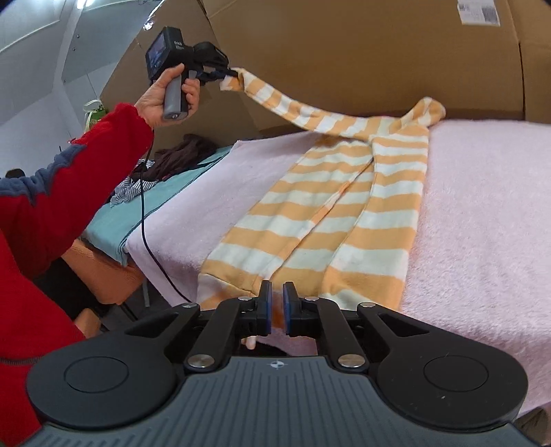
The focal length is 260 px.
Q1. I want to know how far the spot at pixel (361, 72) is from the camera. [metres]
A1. ~0.43 meters

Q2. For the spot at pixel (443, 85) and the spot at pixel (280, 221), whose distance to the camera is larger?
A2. the spot at pixel (443, 85)

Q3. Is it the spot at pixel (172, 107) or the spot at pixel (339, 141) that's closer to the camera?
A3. the spot at pixel (172, 107)

